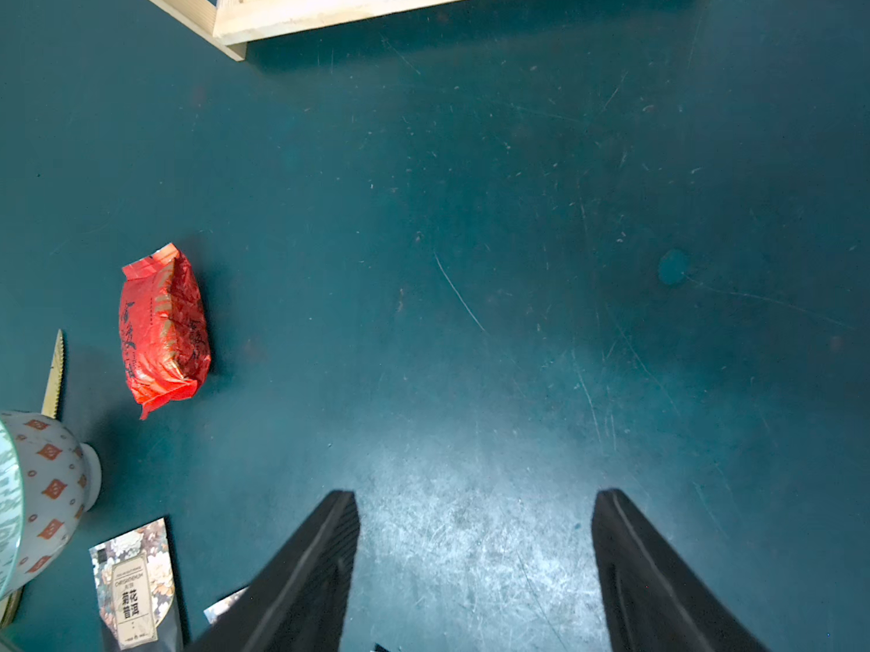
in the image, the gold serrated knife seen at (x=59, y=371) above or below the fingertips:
above
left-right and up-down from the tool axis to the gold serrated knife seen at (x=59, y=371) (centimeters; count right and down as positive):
-33.2, 10.7
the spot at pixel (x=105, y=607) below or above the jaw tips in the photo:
below
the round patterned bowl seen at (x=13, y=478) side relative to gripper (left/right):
left
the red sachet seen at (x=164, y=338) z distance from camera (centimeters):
24.5
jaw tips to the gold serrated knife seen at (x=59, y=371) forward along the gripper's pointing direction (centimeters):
19.3
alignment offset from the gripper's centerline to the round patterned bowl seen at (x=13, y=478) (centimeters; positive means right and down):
-27.0, 10.7
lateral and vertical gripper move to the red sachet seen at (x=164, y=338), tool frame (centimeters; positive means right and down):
-19.0, 4.4
